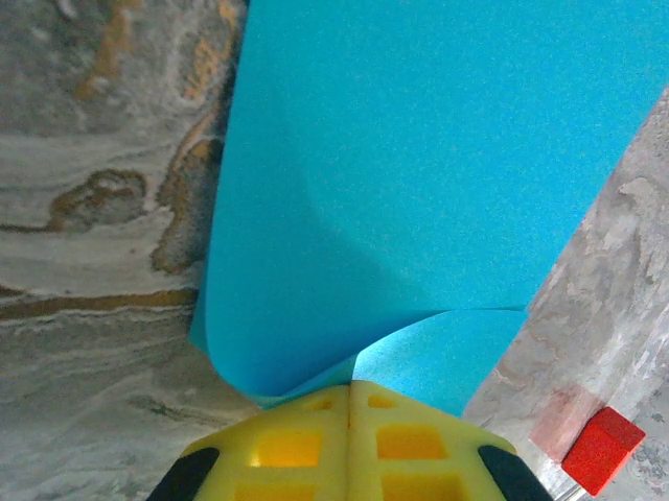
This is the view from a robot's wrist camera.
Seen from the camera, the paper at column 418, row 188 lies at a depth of 7.2 cm.
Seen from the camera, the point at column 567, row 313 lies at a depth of 15.5 cm.
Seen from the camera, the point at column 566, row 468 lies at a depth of 32.9 cm.
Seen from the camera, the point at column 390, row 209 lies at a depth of 7.1 cm.
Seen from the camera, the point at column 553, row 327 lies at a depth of 15.3 cm.
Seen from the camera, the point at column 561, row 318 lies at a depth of 15.4 cm.
